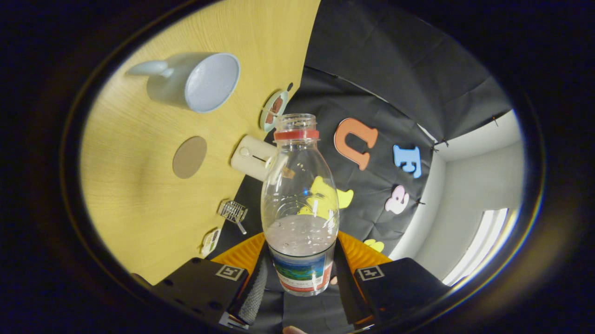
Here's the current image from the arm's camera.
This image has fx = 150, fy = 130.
depth of the spot at pixel (367,225)
Report lengths in mm.
971 millimetres
depth of the spot at pixel (195,134)
Report lengths in mm.
264 millimetres
depth of the spot at pixel (355,110)
Report lengths in mm.
930 millimetres
